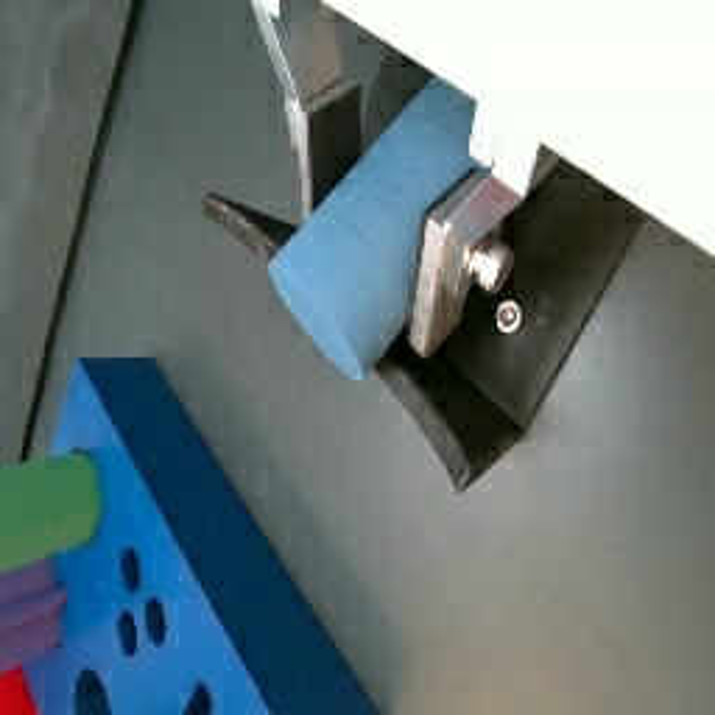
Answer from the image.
Question: From this vantage point, how far off is the board at pixel [168, 559]?
Answer: 8.5 in

Question: From this vantage point, how far off is the fixture at pixel [498, 378]?
Answer: 6.8 in

Question: If you stretched a string from the fixture at pixel [498, 378] straight to the board at pixel [168, 559], how long would it be?
Answer: 6.7 in

Question: Guess how far the spot at [548, 526] is from the lens.
Answer: 6.7 in

Question: The spot at [498, 618] and the spot at [333, 526]: which one is nearer to the camera?
Answer: The spot at [498, 618]

Question: How far off is the spot at [654, 244] from whoever took this picture?
Answer: 6.0 in

Question: Measured from the camera, is the spot at [423, 453] farther than the spot at [104, 155]? Yes or no?
Answer: No

Question: Please report the distance between the lens and the spot at [143, 509].
Answer: 8.9 in

